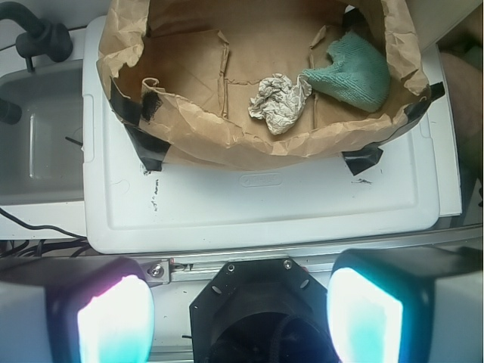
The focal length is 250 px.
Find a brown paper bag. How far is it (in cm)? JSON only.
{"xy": [184, 63], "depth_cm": 29.3}
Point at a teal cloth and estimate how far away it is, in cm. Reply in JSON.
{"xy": [357, 79], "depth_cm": 25.6}
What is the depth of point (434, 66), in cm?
29.8
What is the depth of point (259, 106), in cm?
27.9
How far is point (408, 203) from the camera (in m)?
0.284
